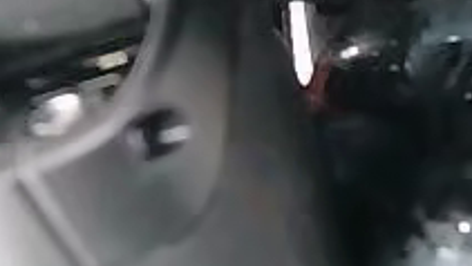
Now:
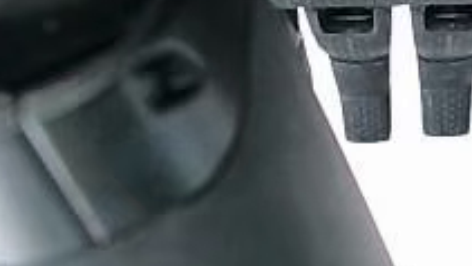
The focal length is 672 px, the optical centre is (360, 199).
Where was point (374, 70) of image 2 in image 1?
moved
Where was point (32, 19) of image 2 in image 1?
on the gripper
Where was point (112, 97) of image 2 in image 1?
moved
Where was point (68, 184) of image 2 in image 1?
moved
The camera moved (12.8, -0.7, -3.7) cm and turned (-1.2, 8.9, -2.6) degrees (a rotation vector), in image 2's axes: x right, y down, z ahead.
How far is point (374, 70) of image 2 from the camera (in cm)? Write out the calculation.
Same point in image 1: it moved, so can't triangulate
Depth ≈ 15.2 cm
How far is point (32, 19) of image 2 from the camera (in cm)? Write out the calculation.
Same point in image 1: it moves with the camera, so can't triangulate
Depth ≈ 5.4 cm
